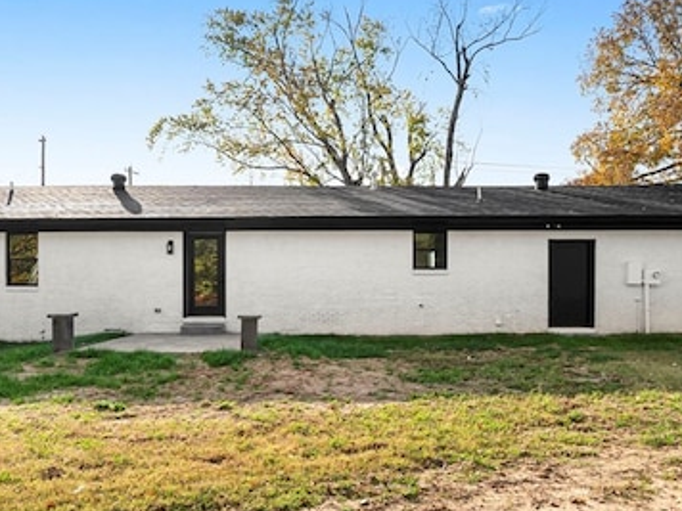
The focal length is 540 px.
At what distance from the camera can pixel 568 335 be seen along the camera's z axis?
11632mm

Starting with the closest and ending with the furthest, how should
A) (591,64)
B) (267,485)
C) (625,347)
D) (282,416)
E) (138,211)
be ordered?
(267,485) < (282,416) < (625,347) < (138,211) < (591,64)

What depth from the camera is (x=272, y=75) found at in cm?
2512

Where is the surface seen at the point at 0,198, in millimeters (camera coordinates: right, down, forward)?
(-8443, -1400, 13357)

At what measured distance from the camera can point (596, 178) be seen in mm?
22434

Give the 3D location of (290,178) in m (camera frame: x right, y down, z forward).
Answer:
(-2.49, -3.63, 26.36)

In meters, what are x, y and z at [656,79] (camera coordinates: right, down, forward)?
(11.83, -6.57, 21.17)

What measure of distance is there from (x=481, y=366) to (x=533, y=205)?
5.73m

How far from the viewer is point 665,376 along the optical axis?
307 inches

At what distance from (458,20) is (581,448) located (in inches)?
925

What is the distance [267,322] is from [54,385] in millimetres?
5424

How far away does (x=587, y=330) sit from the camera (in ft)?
39.8

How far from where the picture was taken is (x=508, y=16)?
24.2 m

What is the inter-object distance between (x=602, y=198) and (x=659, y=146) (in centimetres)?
931

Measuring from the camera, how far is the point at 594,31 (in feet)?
75.9

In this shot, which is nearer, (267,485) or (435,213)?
(267,485)

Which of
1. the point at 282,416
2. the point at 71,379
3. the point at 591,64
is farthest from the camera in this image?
the point at 591,64

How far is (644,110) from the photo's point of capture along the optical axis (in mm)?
21794

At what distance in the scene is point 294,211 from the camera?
12314 millimetres

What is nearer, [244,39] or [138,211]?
[138,211]

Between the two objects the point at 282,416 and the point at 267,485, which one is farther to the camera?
the point at 282,416

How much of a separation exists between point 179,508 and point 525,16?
2541 cm

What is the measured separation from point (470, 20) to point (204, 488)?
81.5ft
